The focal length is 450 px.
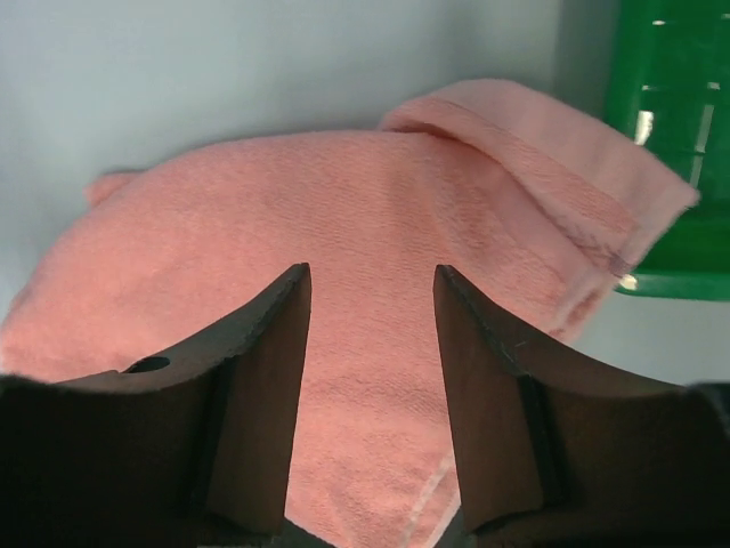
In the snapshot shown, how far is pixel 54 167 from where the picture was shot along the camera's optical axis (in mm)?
328

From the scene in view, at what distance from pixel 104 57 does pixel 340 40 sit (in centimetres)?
16.9

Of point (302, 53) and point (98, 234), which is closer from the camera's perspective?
point (302, 53)

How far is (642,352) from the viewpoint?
230 mm

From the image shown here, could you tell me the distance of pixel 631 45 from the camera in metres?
0.189

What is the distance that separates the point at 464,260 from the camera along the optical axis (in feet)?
0.809

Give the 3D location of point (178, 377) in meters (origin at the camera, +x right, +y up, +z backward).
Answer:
(-0.027, -0.014, -0.063)

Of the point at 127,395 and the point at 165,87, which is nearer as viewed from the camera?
the point at 127,395

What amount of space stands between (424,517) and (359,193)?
213 millimetres

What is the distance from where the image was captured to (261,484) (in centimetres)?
9.6

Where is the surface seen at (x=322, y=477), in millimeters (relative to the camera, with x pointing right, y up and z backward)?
(-34, -140, -310)

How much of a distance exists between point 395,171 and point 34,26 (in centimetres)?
27.9

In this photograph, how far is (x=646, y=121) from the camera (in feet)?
0.671

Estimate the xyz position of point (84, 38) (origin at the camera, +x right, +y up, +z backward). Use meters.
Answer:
(-0.192, 0.161, -0.296)

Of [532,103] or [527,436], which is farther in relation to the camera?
[532,103]

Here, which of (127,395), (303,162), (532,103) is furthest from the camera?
(303,162)

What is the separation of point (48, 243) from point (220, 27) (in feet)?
0.720

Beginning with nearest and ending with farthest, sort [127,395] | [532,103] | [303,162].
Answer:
1. [127,395]
2. [532,103]
3. [303,162]

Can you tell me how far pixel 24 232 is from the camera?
0.352 meters

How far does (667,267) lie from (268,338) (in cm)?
20.0

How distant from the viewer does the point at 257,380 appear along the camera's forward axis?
0.089m

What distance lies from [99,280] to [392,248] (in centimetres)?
22.6

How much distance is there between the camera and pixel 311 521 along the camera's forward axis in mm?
319
